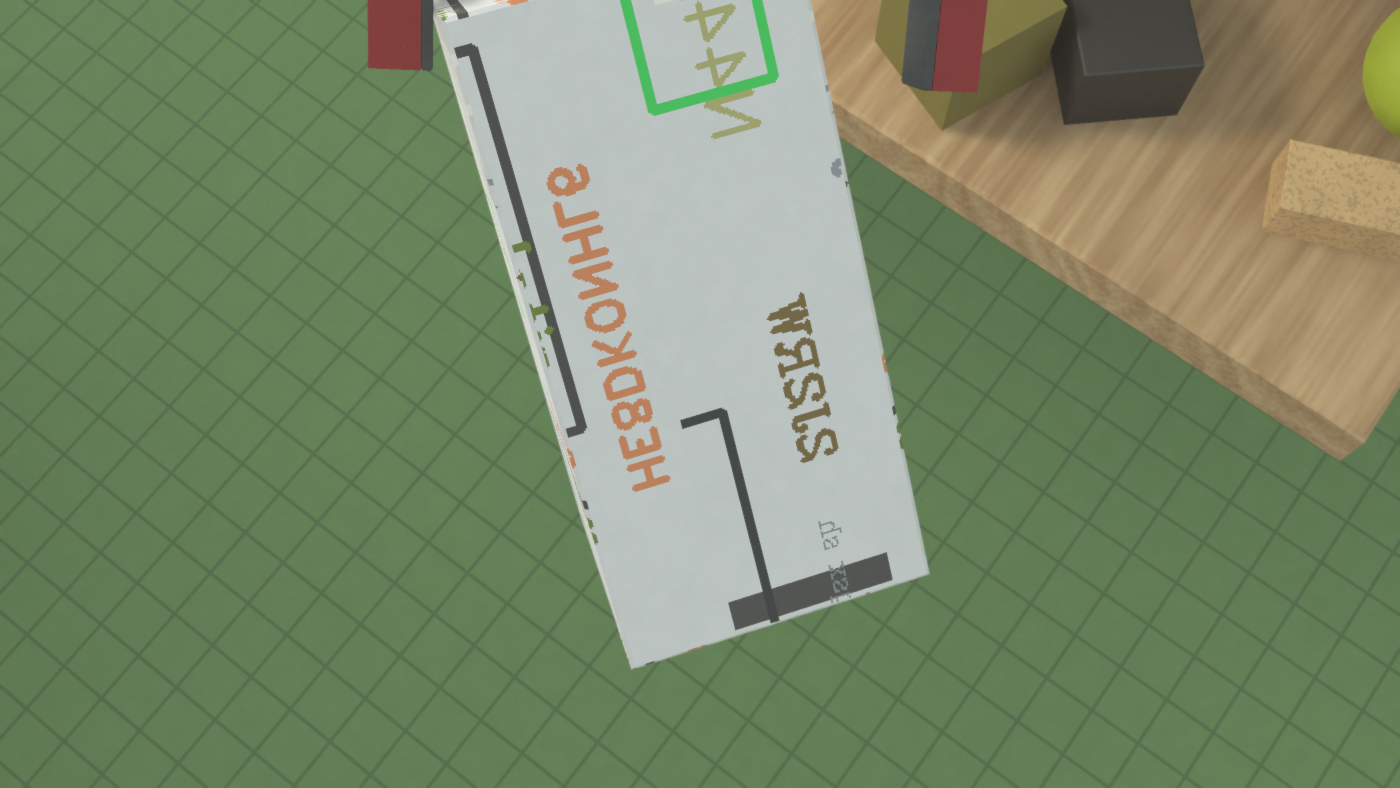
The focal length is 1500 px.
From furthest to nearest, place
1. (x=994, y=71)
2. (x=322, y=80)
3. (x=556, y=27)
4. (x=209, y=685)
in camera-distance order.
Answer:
(x=322, y=80)
(x=209, y=685)
(x=994, y=71)
(x=556, y=27)

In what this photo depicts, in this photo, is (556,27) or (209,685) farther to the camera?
(209,685)

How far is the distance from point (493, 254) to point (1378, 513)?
2.886 ft

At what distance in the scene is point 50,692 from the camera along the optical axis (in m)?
1.36

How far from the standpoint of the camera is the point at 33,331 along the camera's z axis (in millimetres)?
1475

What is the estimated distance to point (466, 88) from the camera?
25.0cm

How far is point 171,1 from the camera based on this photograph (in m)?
1.60

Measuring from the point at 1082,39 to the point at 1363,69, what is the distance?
0.13 metres

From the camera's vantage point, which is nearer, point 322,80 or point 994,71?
point 994,71

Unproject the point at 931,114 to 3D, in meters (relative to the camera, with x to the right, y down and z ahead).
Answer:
(0.102, -0.123, 0.658)

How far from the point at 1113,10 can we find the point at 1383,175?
13.1cm

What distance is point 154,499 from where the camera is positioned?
1417mm

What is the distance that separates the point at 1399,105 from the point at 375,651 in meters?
1.01

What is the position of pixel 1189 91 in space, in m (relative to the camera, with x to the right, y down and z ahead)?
(0.208, -0.129, 0.637)

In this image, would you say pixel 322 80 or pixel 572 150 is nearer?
pixel 572 150

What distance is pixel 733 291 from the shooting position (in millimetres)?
270

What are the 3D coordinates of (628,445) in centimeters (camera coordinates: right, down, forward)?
(-1.3, 0.9, 27.5)

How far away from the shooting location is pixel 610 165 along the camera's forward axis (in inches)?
10.18

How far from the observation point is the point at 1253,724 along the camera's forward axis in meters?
1.33

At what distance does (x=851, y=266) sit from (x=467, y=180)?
1290 millimetres

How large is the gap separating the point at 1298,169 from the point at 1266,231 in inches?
1.17

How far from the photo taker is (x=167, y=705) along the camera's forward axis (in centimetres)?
135.4

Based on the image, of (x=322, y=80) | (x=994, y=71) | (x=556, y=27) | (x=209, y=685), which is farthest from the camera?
(x=322, y=80)
